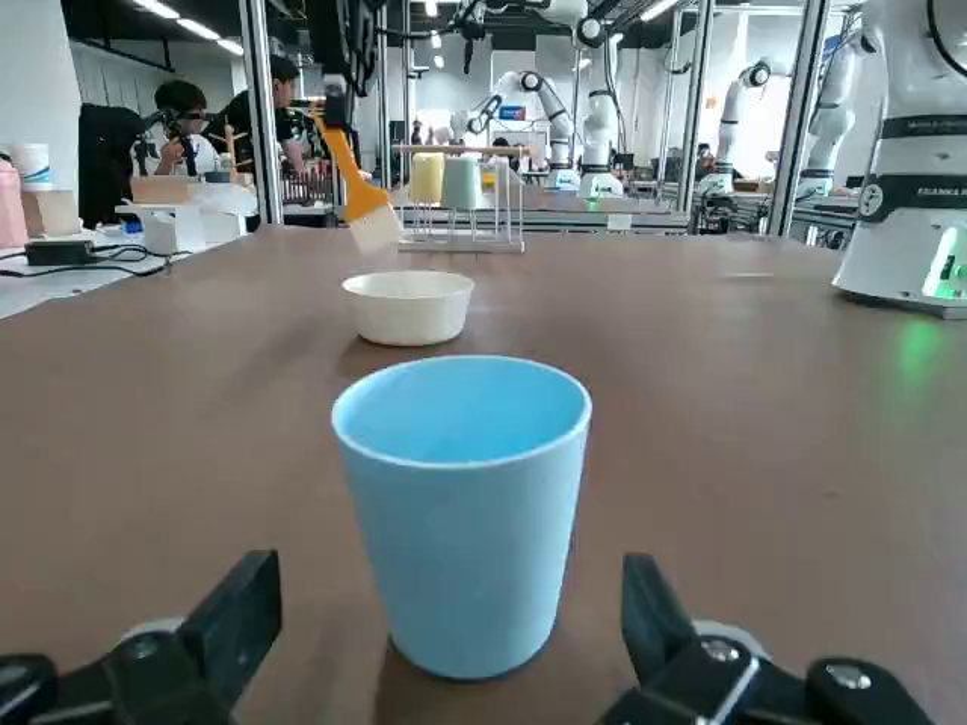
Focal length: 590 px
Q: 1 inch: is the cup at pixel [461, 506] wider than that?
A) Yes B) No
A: A) Yes
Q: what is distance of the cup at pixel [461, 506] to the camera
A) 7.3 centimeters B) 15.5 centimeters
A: B) 15.5 centimeters
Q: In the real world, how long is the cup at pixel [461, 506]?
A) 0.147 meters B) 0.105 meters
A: B) 0.105 meters
